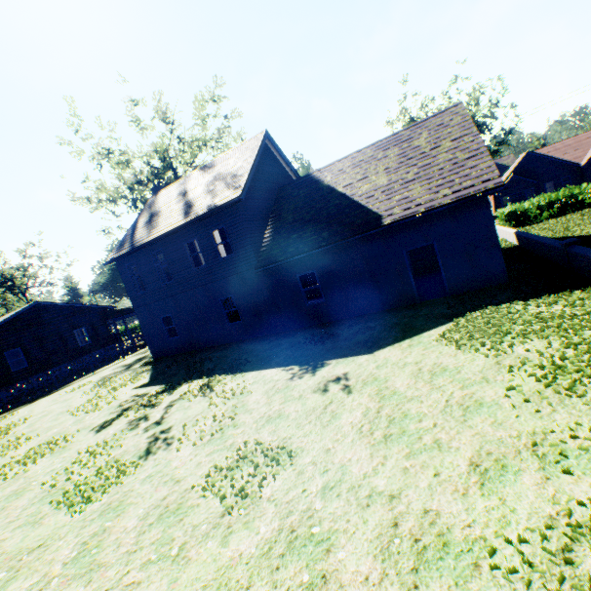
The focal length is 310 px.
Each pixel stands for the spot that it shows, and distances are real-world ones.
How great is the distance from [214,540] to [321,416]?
2.88 m

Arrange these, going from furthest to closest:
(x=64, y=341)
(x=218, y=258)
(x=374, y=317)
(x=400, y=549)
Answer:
(x=64, y=341) > (x=218, y=258) > (x=374, y=317) > (x=400, y=549)

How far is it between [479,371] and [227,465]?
514 centimetres

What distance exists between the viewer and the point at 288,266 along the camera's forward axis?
1495 cm

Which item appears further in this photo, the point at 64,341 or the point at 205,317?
the point at 64,341

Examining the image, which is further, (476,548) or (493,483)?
(493,483)

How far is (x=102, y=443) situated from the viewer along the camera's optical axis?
8881mm

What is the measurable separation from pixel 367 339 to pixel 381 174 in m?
8.52

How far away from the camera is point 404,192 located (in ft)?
42.5

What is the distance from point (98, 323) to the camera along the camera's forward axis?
29.8m

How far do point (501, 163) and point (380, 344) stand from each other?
3421 inches

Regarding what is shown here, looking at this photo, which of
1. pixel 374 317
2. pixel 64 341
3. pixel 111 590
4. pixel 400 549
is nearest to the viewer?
pixel 400 549

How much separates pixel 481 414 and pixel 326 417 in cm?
276

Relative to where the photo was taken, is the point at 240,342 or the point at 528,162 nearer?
the point at 240,342

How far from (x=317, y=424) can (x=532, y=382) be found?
383 cm

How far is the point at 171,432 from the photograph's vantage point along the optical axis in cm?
807

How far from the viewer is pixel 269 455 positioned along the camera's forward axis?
5.65 metres

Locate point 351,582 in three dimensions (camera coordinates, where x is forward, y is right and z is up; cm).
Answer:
(309, 55, -285)

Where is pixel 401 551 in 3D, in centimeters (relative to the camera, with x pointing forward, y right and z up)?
(323, 110, -265)

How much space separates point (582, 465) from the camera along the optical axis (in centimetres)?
352

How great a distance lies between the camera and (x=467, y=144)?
1269 centimetres

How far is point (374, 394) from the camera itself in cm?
660

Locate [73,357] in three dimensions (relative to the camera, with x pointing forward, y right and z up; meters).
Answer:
(27.27, -19.47, -5.43)
